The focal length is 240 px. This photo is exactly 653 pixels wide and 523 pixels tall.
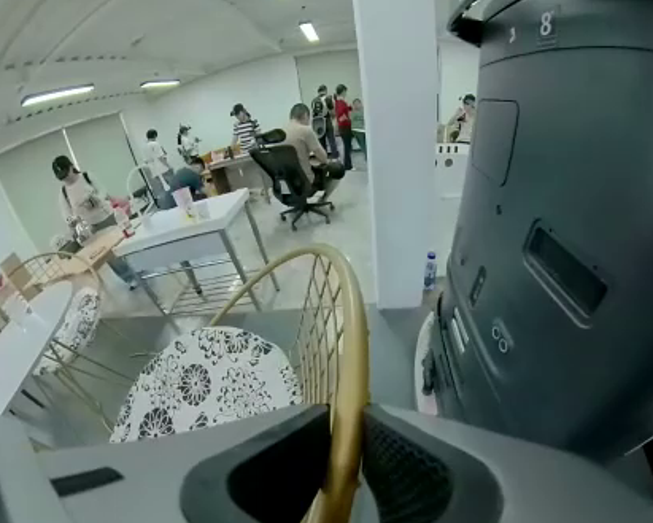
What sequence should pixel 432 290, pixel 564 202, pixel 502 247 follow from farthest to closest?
1. pixel 432 290
2. pixel 502 247
3. pixel 564 202

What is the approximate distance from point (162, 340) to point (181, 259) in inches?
19.49

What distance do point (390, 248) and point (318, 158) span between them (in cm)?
188.5

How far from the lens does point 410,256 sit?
930 mm

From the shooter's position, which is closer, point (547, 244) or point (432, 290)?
point (547, 244)

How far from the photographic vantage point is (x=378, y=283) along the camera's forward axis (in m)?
1.028

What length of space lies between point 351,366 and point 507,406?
0.350 m

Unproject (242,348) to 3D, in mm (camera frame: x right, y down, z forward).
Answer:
(-152, 153, 402)

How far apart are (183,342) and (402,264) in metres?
0.811

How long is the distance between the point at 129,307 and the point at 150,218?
1546 millimetres

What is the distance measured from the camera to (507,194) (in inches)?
11.33

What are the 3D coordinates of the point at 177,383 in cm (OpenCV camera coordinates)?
(-28.7, 22.2, 38.4)

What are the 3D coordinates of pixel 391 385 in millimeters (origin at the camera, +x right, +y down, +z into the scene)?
(237, 457, 793)

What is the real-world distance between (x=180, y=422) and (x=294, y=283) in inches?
63.42

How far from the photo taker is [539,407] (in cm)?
20.2

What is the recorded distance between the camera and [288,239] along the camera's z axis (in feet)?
8.624

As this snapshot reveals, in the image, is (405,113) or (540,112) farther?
(405,113)

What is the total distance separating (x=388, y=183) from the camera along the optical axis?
773mm

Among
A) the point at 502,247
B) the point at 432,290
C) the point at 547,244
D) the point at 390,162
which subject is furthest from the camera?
the point at 432,290

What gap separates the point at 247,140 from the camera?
364.3cm

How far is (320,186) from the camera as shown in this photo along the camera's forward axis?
264.4cm

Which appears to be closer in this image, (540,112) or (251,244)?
(540,112)

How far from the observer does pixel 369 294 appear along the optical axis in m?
1.666
